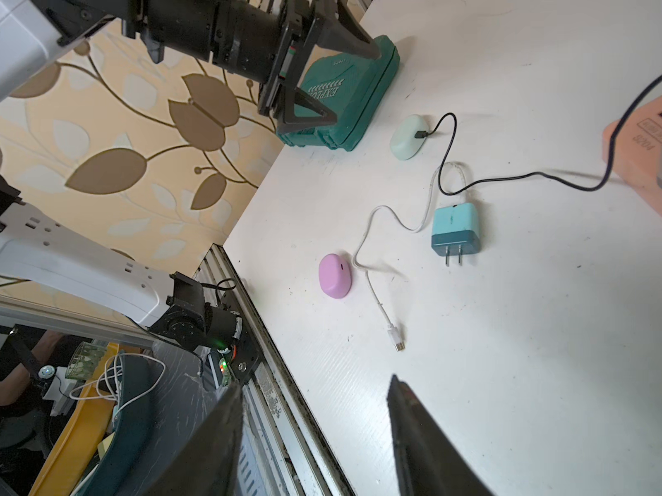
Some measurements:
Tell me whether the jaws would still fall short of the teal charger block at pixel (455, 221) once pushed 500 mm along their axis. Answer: No.
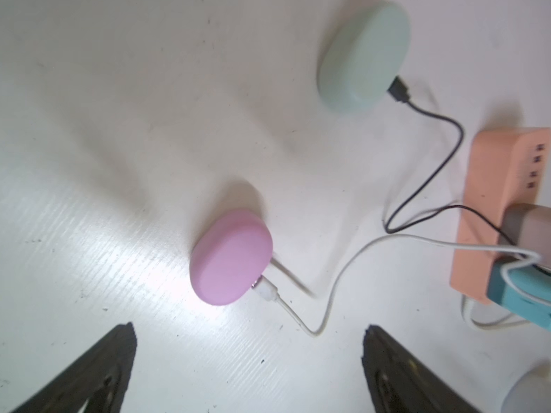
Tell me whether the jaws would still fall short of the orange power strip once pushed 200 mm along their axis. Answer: No.
